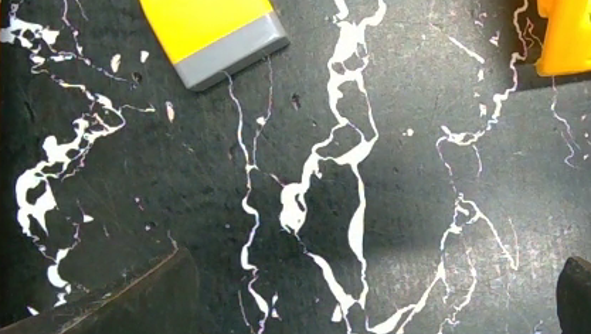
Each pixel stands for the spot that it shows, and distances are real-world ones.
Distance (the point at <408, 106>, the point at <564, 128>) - 6.7 centimetres
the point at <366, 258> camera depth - 25.7 centimetres
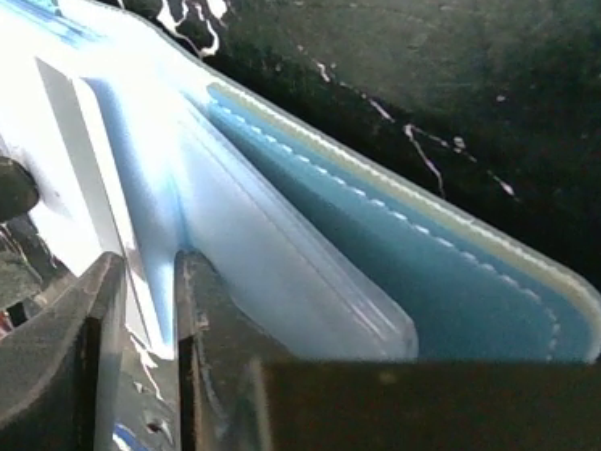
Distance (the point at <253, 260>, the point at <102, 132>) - 3.6 centimetres
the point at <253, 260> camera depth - 11.6 centimetres
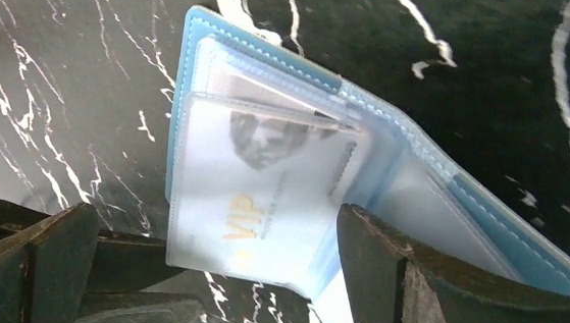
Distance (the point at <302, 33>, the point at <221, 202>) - 6.1 centimetres
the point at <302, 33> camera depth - 13.4 centimetres
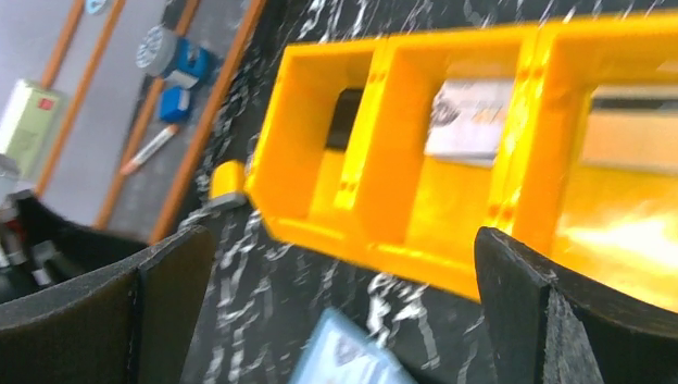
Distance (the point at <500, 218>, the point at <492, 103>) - 12.5 centimetres
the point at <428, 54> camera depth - 35.3 centimetres
